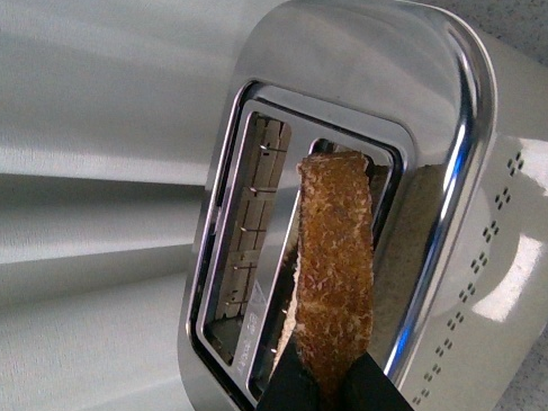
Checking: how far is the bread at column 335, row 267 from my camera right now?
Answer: roughly 8.5 cm
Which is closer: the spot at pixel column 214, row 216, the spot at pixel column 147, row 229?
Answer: the spot at pixel column 214, row 216
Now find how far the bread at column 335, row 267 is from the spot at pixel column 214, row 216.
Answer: roughly 18.7 cm
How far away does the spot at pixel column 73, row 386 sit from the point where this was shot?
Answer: roughly 31.3 cm
